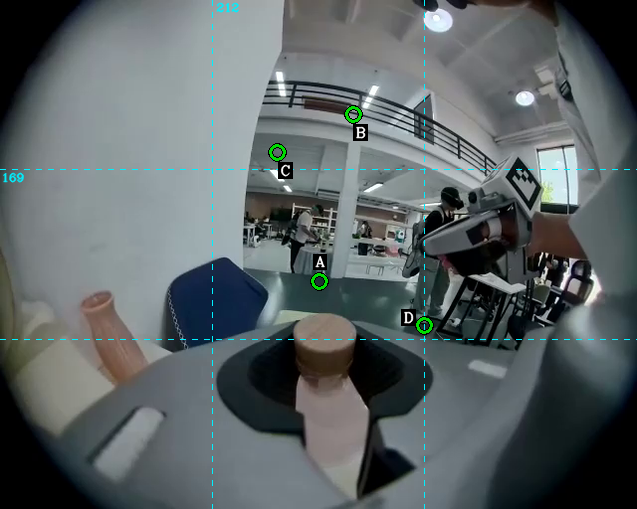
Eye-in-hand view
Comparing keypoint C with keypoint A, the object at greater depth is keypoint C.
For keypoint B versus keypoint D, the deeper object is keypoint B.
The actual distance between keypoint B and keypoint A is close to 3.1 m.
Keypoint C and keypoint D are 4.0 m apart.
